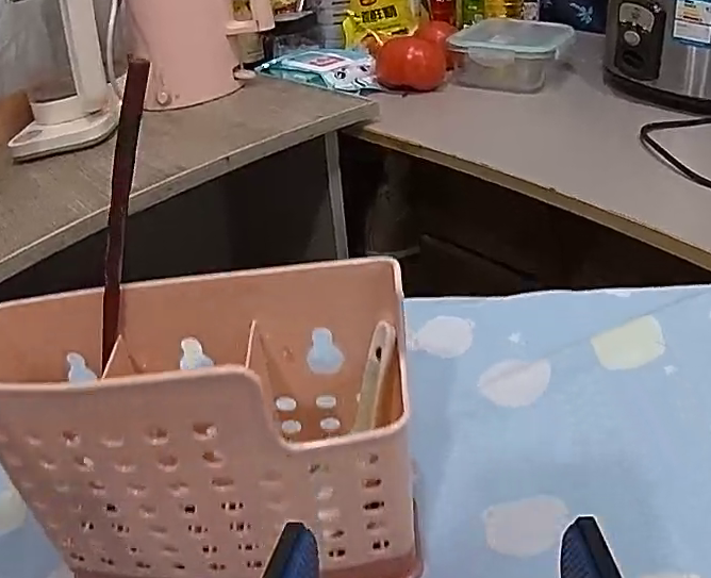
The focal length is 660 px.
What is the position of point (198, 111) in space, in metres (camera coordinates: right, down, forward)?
(-0.198, -0.224, 0.792)

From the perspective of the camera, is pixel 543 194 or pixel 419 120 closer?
pixel 543 194

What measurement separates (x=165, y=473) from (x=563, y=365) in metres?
0.255

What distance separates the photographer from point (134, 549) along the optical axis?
0.901ft

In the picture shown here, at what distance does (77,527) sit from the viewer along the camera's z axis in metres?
0.269

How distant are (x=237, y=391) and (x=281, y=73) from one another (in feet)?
2.435

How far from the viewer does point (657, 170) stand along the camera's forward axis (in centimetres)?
60.6

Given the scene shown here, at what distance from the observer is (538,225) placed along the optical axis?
0.759m

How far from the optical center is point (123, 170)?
0.816 feet

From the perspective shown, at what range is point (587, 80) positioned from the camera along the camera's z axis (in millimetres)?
873

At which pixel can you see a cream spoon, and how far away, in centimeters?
(371, 366), 28.6 centimeters

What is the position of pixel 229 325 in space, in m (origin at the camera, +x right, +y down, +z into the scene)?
(-0.055, 0.015, 0.282)

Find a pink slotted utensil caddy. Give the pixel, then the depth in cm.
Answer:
[210, 449], 23.5 cm

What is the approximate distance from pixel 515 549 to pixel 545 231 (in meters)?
0.517

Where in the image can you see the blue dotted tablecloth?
[704, 515]

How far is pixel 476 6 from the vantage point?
3.198 ft

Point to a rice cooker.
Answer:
(690, 4)

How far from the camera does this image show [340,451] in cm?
24.1

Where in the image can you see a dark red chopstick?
(122,196)

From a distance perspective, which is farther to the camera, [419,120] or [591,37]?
[591,37]

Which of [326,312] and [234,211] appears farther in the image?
[234,211]

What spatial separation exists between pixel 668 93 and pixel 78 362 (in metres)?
0.746
